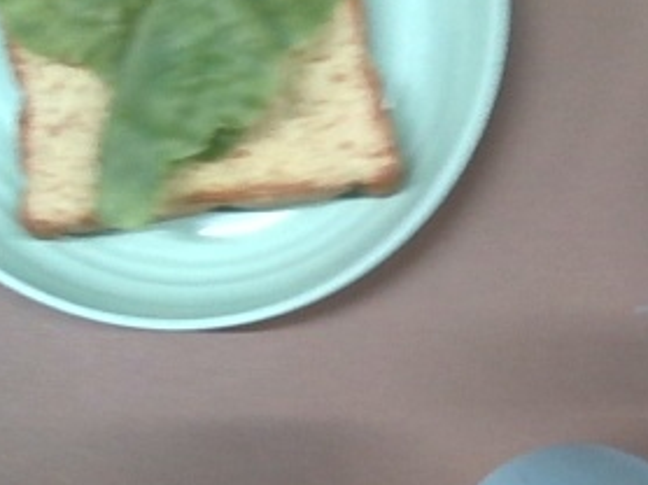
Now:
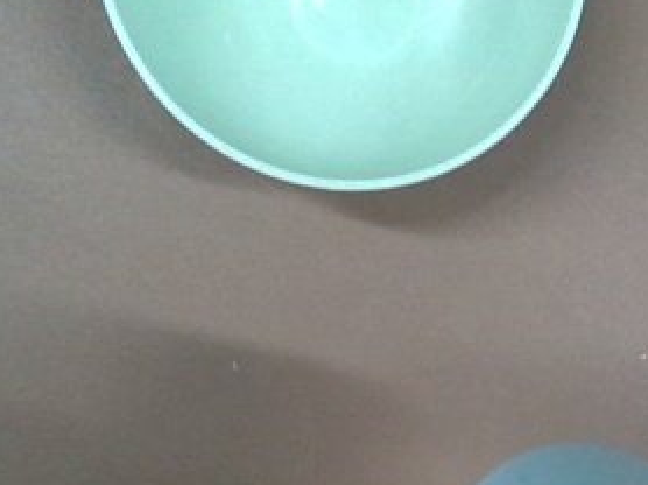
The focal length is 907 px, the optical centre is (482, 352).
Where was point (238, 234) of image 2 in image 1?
out of view
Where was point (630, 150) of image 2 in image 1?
out of view
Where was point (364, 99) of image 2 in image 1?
out of view
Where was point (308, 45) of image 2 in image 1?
out of view
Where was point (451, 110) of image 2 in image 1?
out of view
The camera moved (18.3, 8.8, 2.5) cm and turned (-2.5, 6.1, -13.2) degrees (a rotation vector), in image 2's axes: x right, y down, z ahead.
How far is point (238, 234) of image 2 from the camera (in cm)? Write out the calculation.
Match in image 1: out of view, so can't triangulate
Depth by eye ≈ 30.3 cm
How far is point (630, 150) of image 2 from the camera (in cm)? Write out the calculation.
Match in image 1: out of view, so can't triangulate
Depth by eye ≈ 31.8 cm
